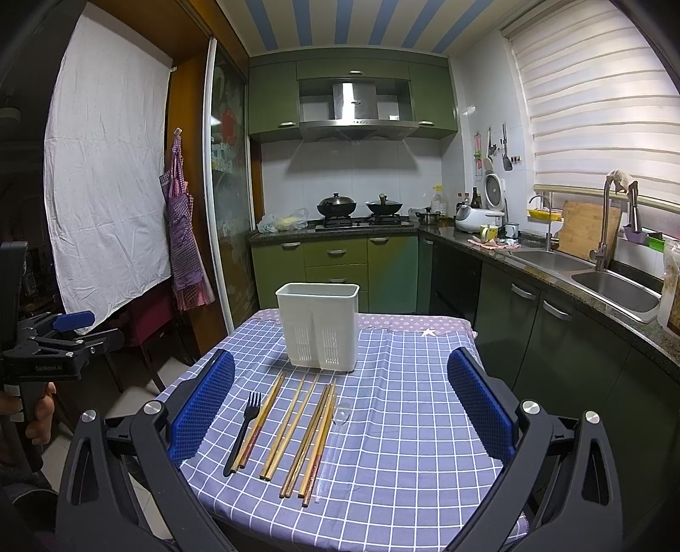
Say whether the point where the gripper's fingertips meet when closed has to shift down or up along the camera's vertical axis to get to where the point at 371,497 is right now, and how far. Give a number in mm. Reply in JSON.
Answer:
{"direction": "down", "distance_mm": 220}

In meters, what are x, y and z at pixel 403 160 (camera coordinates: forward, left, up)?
(2.249, -0.618, 1.136)

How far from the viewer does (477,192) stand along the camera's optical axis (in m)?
1.796

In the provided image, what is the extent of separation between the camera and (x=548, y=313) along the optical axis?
63.1 centimetres

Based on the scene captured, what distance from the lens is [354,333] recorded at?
456 mm

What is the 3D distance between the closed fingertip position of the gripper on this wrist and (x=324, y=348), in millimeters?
359

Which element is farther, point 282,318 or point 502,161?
point 502,161

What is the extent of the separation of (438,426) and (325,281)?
170.9 centimetres

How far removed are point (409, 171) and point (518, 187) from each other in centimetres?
114.5

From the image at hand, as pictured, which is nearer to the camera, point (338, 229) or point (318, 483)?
point (318, 483)

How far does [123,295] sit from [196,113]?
42.07 inches

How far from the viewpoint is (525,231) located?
4.256ft

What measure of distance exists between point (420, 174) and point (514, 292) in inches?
71.36

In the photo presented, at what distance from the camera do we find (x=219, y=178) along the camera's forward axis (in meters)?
1.382

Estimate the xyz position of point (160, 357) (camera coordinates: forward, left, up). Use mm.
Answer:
(1693, 1429, -619)

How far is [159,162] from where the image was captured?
113.1 cm

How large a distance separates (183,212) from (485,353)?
1.678 meters

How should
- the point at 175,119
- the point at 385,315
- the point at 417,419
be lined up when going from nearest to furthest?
the point at 417,419 < the point at 385,315 < the point at 175,119

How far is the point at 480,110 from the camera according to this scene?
152.5cm

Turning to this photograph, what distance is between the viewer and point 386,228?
190.1 cm

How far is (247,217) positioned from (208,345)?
3.315 feet

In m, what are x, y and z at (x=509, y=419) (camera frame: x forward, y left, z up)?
(0.065, -0.058, -0.047)

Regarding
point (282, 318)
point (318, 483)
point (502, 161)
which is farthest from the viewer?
point (502, 161)

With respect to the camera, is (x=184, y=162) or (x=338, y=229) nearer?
(x=184, y=162)

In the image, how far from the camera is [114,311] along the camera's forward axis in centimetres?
82.3

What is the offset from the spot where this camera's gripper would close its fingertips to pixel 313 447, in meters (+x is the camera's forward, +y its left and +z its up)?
(0.180, 0.035, -0.195)

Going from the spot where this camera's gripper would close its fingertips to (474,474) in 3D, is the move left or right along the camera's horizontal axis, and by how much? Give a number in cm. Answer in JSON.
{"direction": "right", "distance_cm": 17.3}
